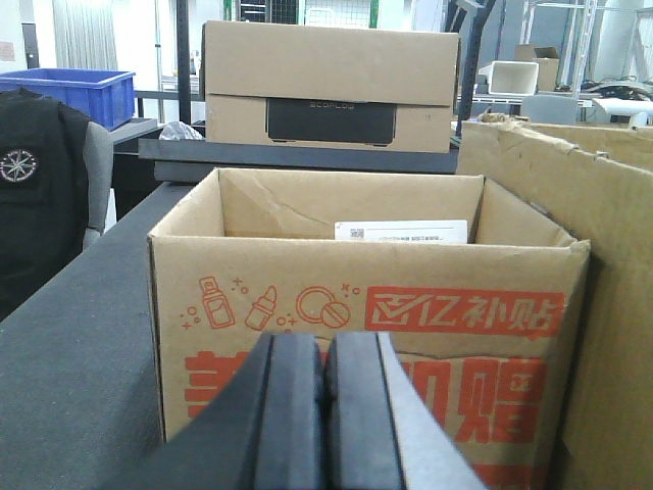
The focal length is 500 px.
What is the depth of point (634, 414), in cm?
21.3
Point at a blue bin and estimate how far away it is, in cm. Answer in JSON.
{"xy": [81, 92], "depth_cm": 153.2}
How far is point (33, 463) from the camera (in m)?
0.307
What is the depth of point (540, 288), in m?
0.237
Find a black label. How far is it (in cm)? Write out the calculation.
Location: (331, 123)
Edge pixels: (266, 118), (394, 124)
Apparent span = sqrt((394 - 266)^2 + (124 - 118)^2) = 128 px
Real span: about 26.0 cm
Depth = focal length * real span / apparent span = 500 * 26.0 / 128 = 101.6 cm
